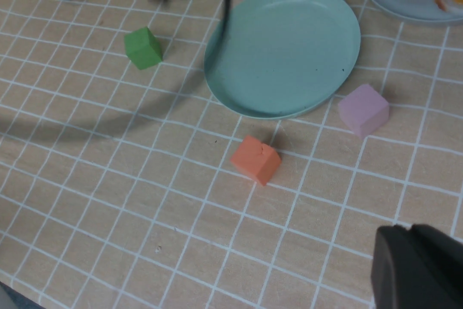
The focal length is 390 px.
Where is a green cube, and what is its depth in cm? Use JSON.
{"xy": [143, 49], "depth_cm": 50.3}
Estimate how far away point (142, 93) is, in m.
0.517
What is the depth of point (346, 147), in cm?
40.5
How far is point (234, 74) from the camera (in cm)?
48.2
